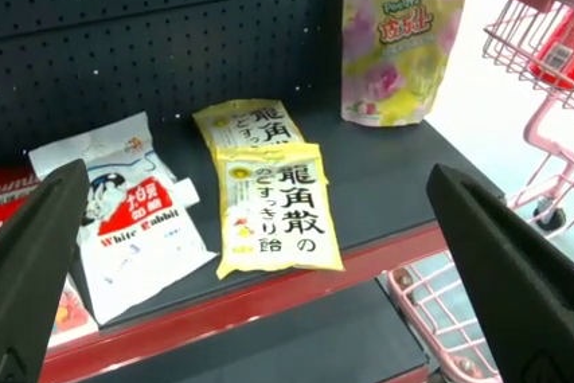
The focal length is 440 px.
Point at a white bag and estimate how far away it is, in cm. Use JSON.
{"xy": [128, 217], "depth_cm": 47.2}
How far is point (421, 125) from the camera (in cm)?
64.2
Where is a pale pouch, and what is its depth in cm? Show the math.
Pixel: (399, 40)
Opposite edges: (342, 47), (451, 47)
Span in the image = 451 − 342 = 109 px
Physical span ≈ 14.8 cm
Depth = focal length × physical span / span in the image = 440 × 14.8 / 109 = 59.7 cm
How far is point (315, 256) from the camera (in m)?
0.462
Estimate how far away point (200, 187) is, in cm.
54.8
